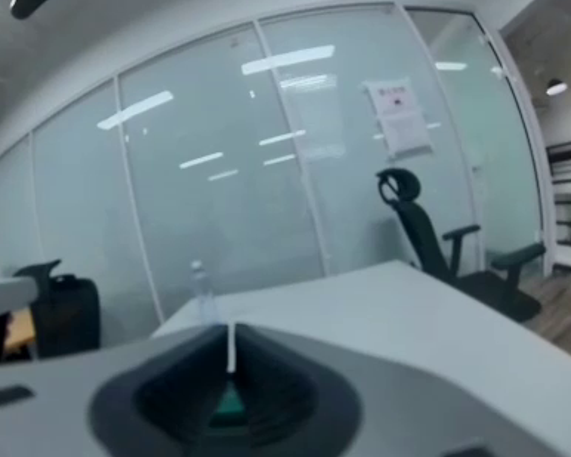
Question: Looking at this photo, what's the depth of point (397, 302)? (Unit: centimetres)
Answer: 64.4 cm

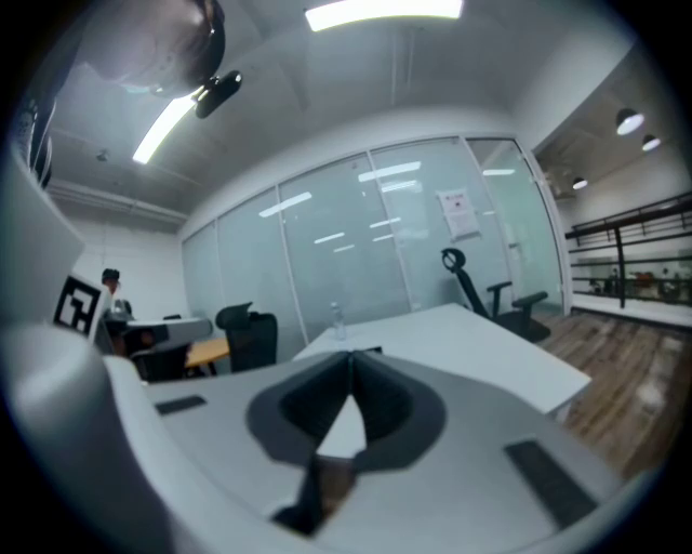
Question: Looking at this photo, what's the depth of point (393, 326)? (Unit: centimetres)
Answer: 98.0 cm

